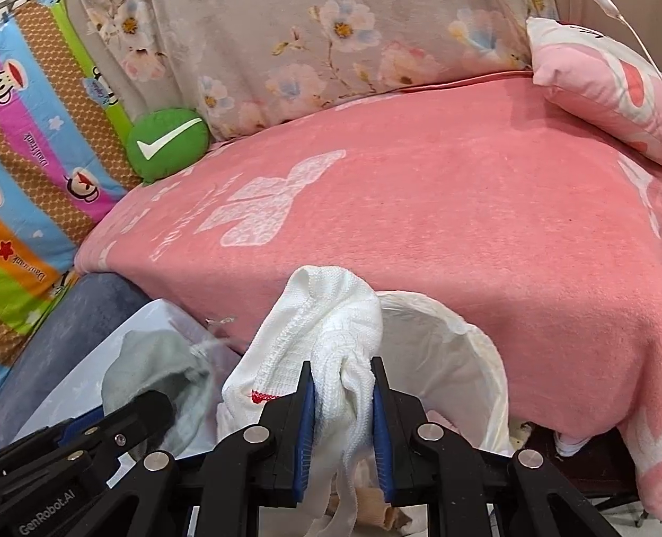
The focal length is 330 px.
distance camera to the crinkled white plastic bag at pixel (462, 355) (centimeters) = 26
distance camera to pixel (325, 69) (centimeters) = 82
distance camera to pixel (559, 425) (centimeters) = 28
distance camera to pixel (346, 254) (centimeters) = 35
distance camera to pixel (166, 323) (centimeters) = 46
distance camera to pixel (506, 194) (centimeters) = 32
pixel (446, 115) distance from lens (centimeters) = 55
